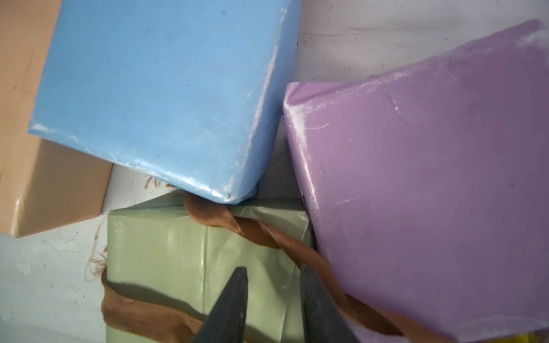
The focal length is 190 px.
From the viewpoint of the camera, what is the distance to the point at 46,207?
0.14 metres

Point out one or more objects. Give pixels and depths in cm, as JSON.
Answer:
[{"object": "olive box", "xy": [166, 246], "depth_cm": 11.6}, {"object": "loose brown ribbon", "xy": [262, 230], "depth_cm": 10.9}, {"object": "lilac box", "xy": [430, 178], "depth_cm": 9.4}]

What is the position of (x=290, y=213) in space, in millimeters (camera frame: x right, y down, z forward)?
(11, 24, 108)

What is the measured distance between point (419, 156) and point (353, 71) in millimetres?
111

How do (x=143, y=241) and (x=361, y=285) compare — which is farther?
(x=143, y=241)

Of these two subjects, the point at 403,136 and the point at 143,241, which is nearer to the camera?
the point at 403,136

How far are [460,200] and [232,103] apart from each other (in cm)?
12.2

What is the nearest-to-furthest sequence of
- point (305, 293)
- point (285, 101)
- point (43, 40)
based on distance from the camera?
point (305, 293), point (285, 101), point (43, 40)

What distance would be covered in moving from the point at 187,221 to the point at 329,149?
90mm

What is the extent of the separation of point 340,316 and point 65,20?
0.624 ft

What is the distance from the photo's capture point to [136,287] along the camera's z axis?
118 millimetres

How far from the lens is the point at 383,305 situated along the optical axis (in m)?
0.10

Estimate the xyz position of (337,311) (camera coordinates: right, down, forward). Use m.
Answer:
(0.023, 0.047, 0.067)

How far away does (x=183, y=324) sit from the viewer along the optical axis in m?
0.11

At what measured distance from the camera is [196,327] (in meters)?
0.11

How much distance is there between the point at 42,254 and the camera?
190 millimetres

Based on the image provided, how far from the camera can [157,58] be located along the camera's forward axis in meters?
0.10

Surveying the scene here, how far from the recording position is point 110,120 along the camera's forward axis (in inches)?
4.14
